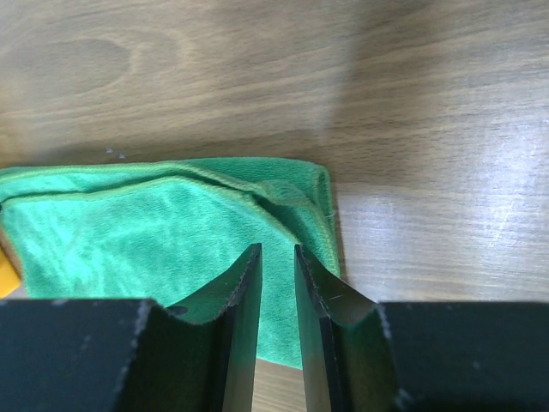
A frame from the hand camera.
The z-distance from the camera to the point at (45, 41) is 19.5 cm.
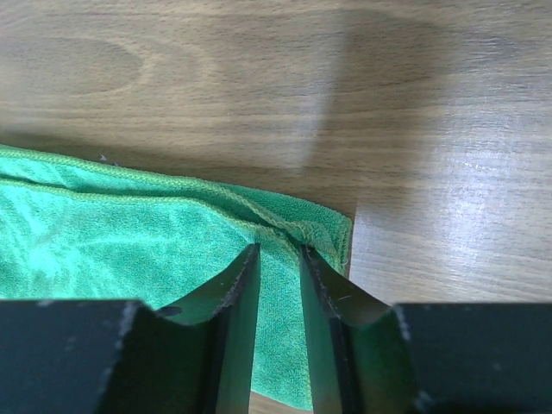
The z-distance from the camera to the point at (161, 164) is 18.8 cm.
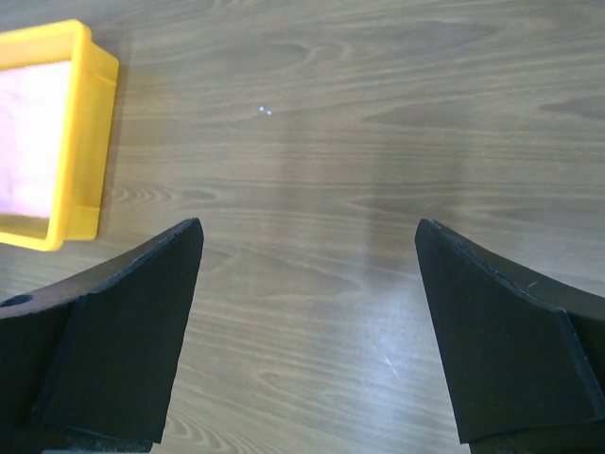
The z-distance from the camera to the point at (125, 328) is 8.8 cm.
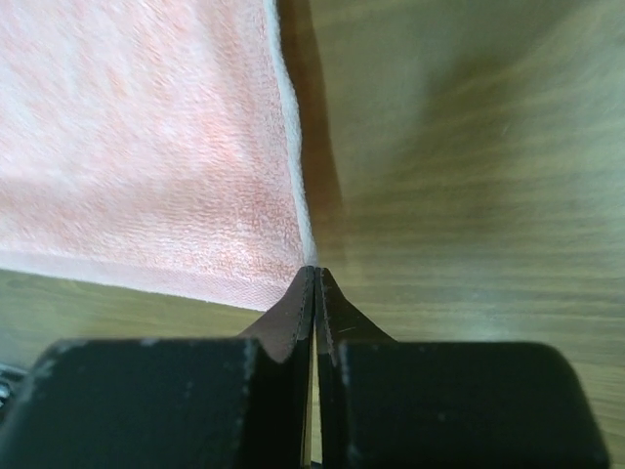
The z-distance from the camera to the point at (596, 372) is 14.9 cm.
